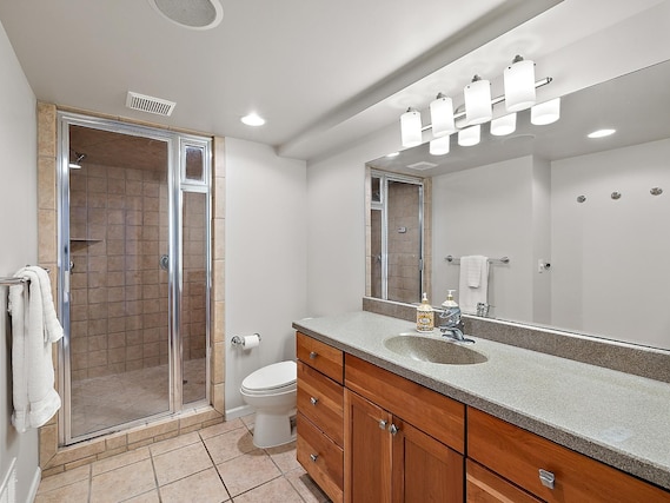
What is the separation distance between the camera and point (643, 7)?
1109 mm

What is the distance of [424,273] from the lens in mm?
2025

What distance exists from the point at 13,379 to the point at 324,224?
203cm

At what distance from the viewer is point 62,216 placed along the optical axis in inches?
81.7

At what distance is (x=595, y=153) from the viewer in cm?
134

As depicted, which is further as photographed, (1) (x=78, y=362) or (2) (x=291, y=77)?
(1) (x=78, y=362)

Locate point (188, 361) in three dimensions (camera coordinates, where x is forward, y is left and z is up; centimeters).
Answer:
(254, 113, -84)

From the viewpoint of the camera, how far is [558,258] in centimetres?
146

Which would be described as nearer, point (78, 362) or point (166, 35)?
point (166, 35)

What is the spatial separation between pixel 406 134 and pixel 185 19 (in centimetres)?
116

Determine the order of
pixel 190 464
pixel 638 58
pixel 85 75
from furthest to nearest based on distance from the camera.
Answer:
pixel 190 464, pixel 85 75, pixel 638 58

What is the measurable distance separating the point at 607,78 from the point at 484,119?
424mm

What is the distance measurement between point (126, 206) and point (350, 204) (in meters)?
1.66

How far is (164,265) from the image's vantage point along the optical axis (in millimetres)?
2448

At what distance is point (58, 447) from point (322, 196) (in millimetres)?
2468

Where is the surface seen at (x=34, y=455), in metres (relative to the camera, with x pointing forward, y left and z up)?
(1.84, 1.69, -1.15)

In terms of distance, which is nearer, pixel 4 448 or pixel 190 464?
pixel 4 448

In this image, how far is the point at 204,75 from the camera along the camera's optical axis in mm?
1690

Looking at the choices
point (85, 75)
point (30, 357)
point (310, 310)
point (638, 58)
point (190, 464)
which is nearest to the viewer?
point (638, 58)

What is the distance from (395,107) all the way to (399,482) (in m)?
1.79

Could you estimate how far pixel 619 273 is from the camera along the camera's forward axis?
50.7 inches

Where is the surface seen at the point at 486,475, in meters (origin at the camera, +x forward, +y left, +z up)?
(0.98, -0.44, -0.65)

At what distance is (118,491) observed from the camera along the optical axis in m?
1.84
